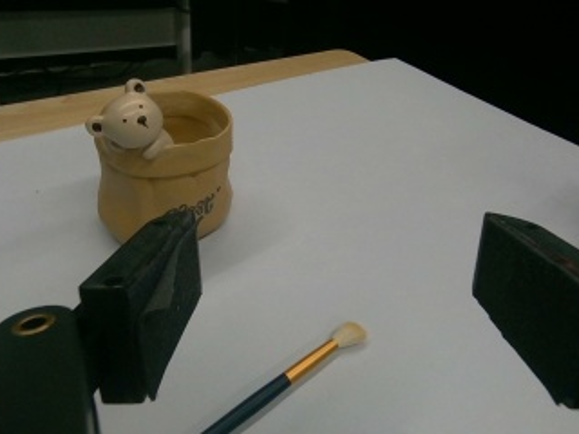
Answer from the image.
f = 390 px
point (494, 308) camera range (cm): 9
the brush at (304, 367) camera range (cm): 20
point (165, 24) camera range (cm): 158
